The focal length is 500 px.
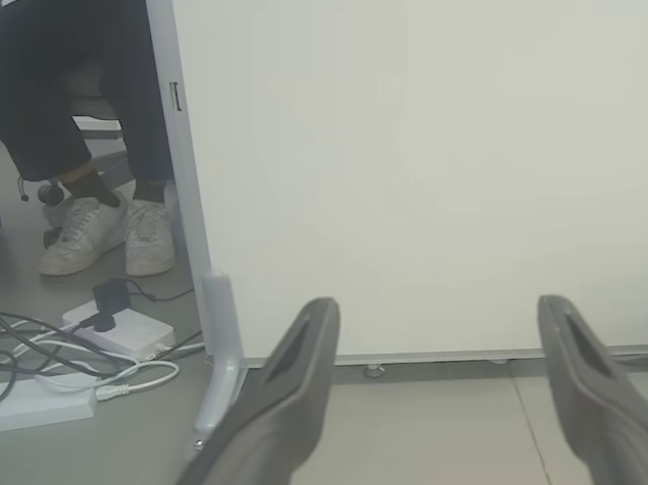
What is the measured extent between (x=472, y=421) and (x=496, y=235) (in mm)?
316

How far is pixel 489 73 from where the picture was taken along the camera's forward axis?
0.645 metres

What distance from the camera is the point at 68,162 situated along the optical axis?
4.434 ft

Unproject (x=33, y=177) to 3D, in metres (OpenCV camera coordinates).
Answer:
(-0.659, -0.147, 1.338)

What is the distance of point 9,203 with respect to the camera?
187.6cm

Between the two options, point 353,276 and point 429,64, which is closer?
point 429,64

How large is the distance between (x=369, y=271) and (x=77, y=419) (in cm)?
53.5

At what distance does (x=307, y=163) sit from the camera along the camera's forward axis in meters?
0.718

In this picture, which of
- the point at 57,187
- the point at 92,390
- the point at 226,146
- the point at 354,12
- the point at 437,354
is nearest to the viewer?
the point at 354,12

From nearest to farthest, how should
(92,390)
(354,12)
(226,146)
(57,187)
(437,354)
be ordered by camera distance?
1. (354,12)
2. (226,146)
3. (437,354)
4. (92,390)
5. (57,187)

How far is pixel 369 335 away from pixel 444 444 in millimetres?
214

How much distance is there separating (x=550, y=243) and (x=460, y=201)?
0.166 meters

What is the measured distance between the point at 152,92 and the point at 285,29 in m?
0.714

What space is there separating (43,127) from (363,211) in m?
0.880

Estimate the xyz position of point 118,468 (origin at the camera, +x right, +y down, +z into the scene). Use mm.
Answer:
(-292, 329, 782)

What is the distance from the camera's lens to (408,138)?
0.690 meters

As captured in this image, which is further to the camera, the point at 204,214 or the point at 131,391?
the point at 131,391

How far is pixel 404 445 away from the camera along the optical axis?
2.478 ft

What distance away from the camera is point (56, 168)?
1.332 metres

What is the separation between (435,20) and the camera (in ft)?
2.055

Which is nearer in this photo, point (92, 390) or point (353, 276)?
point (353, 276)

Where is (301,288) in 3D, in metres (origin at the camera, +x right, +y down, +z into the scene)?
(-0.031, 0.072, 0.801)

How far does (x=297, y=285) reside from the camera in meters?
0.800
